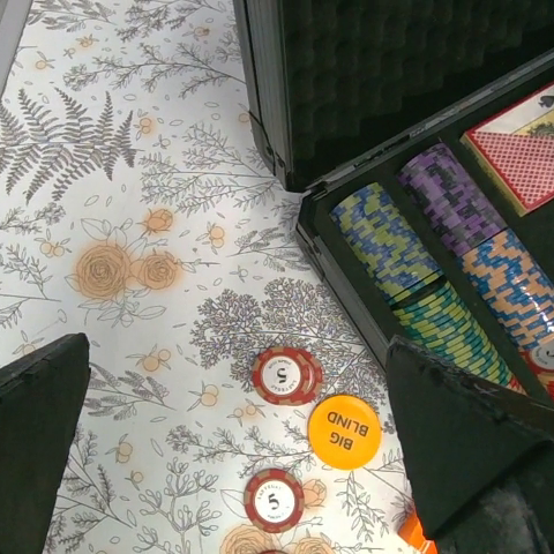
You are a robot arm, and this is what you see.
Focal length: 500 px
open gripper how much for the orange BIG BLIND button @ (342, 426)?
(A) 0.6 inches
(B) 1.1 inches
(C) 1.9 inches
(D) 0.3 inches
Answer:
(C)
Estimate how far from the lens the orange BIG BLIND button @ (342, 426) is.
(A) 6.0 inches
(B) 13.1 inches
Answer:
(B)
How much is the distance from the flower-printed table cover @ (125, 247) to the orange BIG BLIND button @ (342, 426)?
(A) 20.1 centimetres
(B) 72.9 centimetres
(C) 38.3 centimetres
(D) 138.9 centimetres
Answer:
(A)
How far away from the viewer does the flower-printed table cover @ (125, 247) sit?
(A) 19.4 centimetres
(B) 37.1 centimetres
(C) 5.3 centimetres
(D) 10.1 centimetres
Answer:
(B)
